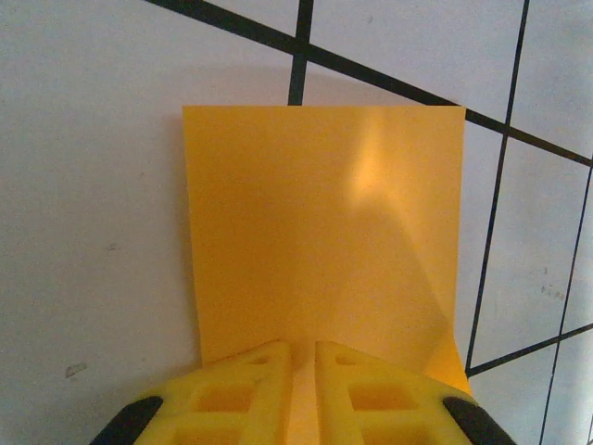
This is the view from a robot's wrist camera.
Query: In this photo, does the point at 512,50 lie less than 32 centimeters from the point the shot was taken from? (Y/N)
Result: Y
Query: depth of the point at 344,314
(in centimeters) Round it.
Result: About 10 centimeters from the camera.
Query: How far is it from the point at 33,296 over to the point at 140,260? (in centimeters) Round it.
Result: The distance is about 2 centimeters.
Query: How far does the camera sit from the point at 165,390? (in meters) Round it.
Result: Maybe 0.07 meters.
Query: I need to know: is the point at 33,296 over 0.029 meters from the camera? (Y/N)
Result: Y
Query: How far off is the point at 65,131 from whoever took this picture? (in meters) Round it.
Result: The depth is 0.06 meters.
